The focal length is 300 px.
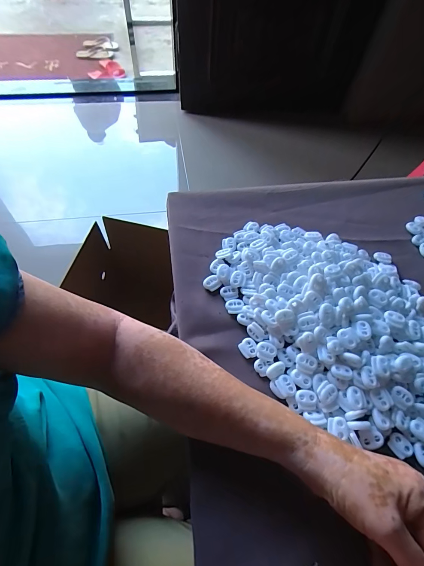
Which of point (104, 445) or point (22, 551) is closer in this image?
point (22, 551)

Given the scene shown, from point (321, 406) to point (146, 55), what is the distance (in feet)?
9.03

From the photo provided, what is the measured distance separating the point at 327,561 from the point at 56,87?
2254mm

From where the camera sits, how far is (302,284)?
35.0cm

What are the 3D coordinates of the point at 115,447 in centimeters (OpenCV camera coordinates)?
(-11.9, 20.2, 37.4)

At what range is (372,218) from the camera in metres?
0.45

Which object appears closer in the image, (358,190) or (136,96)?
(358,190)

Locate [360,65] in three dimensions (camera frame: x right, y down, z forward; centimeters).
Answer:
(65.6, -96.2, 134.3)

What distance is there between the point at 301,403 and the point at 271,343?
0.07m

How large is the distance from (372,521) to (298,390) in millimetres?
118

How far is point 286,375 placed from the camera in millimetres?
317

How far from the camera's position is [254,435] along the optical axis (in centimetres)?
25.1

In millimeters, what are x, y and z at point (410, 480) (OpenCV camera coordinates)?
(146, 145, 223)

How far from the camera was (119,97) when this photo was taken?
5.507 ft

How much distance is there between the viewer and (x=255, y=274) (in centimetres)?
37.2

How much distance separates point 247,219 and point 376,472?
1.054 ft

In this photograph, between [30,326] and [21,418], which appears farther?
[21,418]

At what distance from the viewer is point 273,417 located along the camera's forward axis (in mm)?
251

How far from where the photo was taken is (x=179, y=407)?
0.27 metres

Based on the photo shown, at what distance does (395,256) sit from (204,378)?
0.32m

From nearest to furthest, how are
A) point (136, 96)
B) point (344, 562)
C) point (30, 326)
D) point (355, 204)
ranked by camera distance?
1. point (30, 326)
2. point (344, 562)
3. point (355, 204)
4. point (136, 96)

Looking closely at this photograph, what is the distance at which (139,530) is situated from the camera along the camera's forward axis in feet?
1.18

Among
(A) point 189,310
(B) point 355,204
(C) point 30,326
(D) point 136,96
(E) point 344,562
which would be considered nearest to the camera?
(C) point 30,326
